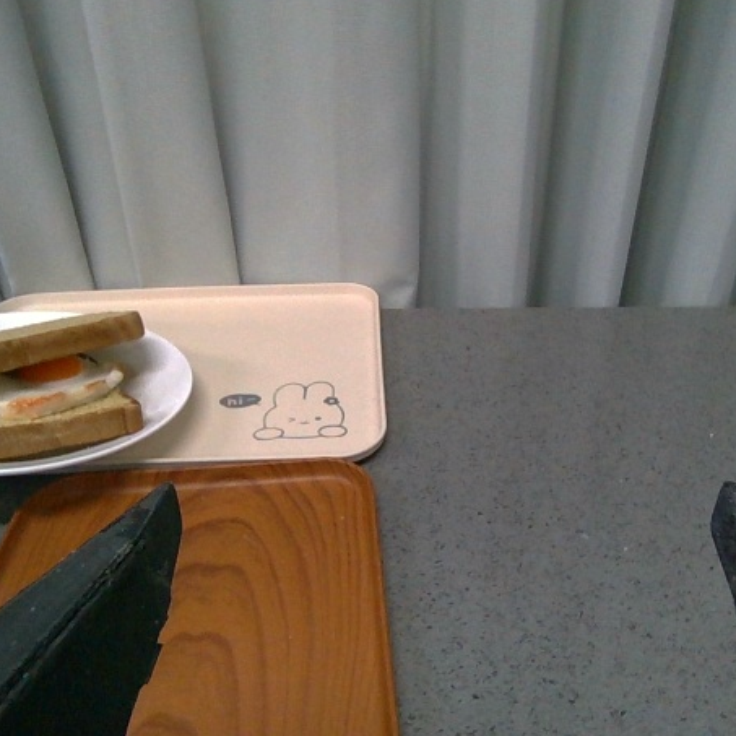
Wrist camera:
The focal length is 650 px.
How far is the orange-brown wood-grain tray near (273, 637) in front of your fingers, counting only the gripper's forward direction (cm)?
About 13.7 cm
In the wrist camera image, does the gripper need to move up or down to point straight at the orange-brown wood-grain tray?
Down
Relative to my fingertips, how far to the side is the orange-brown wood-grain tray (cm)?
Left: 6.4 cm
